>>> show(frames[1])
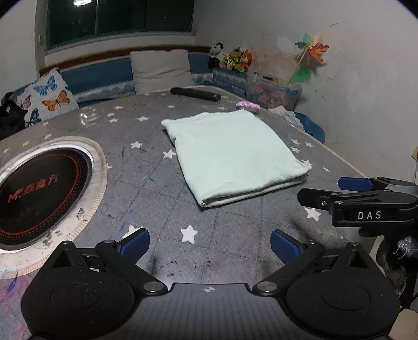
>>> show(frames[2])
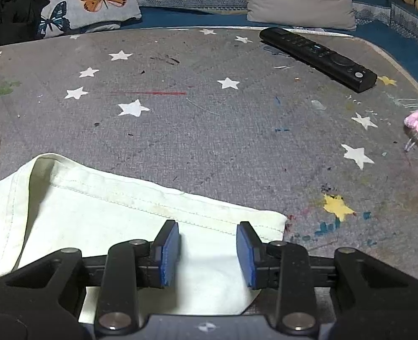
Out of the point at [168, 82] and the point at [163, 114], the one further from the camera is the point at [168, 82].
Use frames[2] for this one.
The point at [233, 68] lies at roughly 0.32 metres from the camera.
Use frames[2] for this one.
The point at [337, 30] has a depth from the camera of 1.38 metres.
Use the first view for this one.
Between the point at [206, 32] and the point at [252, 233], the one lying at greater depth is the point at [206, 32].
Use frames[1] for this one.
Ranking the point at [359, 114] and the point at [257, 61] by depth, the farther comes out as the point at [257, 61].
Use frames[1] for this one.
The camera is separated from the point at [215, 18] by 1.76 metres.
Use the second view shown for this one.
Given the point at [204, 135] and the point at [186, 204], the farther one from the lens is the point at [204, 135].
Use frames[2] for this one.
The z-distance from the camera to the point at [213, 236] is 0.16 metres.
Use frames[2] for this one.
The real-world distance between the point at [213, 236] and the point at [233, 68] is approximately 0.22 metres.
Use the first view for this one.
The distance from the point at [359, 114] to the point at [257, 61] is 1.09 metres.
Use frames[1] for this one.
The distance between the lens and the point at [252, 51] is 1.60 metres.
